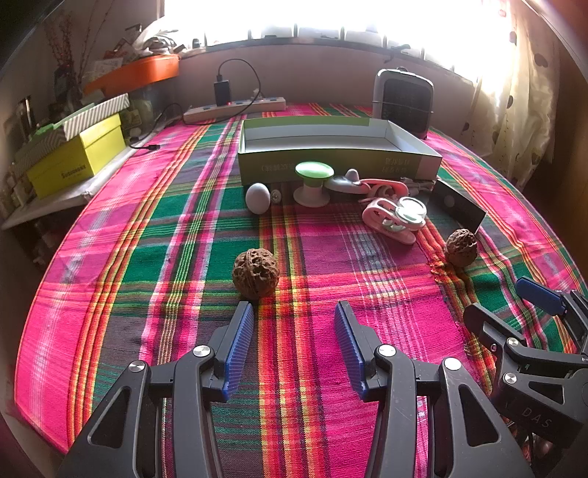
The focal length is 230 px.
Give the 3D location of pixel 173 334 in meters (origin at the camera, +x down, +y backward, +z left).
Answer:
(0.050, -0.115, 0.072)

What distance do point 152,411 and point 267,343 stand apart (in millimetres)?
73

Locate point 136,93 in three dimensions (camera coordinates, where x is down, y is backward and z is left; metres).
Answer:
(-0.406, -0.373, 0.410)

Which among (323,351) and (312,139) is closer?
(323,351)

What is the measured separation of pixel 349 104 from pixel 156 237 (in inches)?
26.58

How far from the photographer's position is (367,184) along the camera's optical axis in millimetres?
186

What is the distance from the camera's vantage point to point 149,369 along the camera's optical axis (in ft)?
0.203

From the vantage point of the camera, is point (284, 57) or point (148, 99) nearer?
point (148, 99)

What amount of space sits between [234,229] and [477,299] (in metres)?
0.200

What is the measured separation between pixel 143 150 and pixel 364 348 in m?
0.466

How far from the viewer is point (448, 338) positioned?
0.109 m

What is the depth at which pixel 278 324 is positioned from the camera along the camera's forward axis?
0.401 ft

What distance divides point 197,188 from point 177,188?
0.091 ft

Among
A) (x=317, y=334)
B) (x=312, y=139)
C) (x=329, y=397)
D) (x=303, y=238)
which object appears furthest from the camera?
(x=312, y=139)

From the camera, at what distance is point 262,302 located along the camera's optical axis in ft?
0.434

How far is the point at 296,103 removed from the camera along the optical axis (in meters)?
0.548

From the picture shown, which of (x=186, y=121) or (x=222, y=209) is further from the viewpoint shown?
(x=186, y=121)

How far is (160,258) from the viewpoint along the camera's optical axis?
15.5 cm

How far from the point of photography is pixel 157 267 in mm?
150

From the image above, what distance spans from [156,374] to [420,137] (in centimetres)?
49.4

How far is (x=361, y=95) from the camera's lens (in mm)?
564

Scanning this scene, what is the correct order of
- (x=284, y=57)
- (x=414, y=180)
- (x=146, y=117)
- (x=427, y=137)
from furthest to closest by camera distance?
1. (x=284, y=57)
2. (x=146, y=117)
3. (x=427, y=137)
4. (x=414, y=180)

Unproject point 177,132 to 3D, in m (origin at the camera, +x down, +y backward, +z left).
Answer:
(-0.255, -0.398, 0.254)
